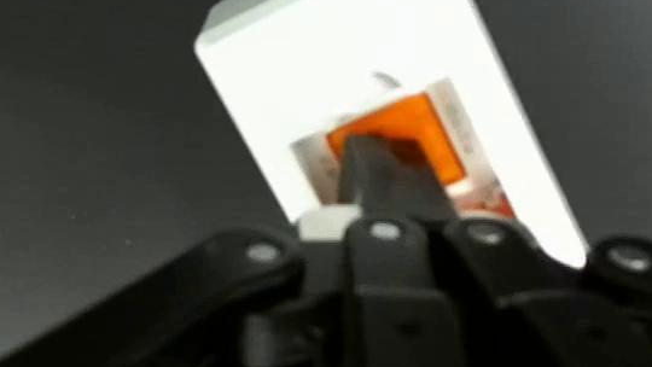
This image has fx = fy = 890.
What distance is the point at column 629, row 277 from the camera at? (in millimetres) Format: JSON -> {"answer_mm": 124}
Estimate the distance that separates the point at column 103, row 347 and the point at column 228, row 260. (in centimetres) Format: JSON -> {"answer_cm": 2.4}
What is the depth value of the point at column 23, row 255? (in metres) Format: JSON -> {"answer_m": 0.231}
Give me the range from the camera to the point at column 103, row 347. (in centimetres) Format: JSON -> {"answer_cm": 10.0}
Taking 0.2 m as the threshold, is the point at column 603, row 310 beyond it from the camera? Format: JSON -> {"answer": false}
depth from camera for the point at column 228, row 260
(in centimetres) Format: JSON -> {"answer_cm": 11.8}
